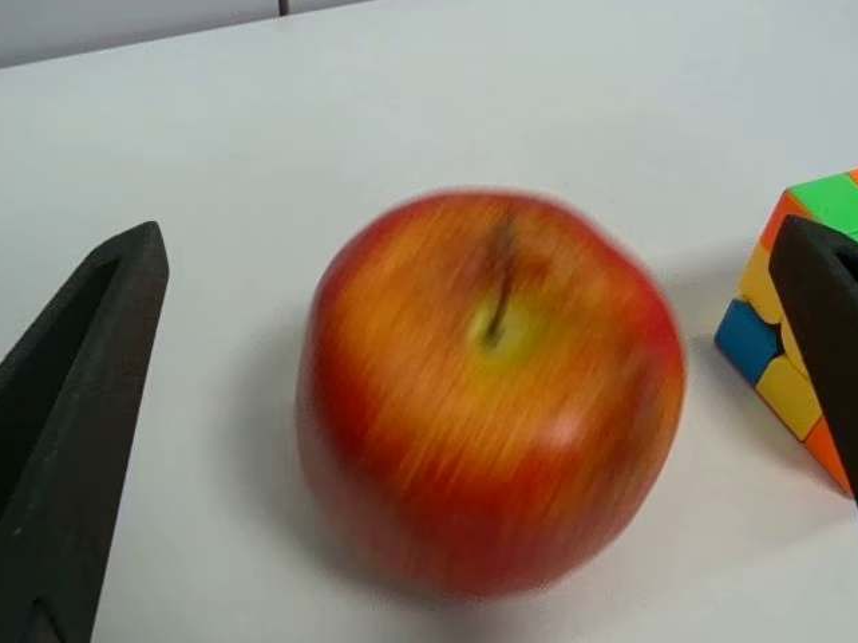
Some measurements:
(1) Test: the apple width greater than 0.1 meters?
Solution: No
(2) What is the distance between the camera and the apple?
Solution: 0.155 meters
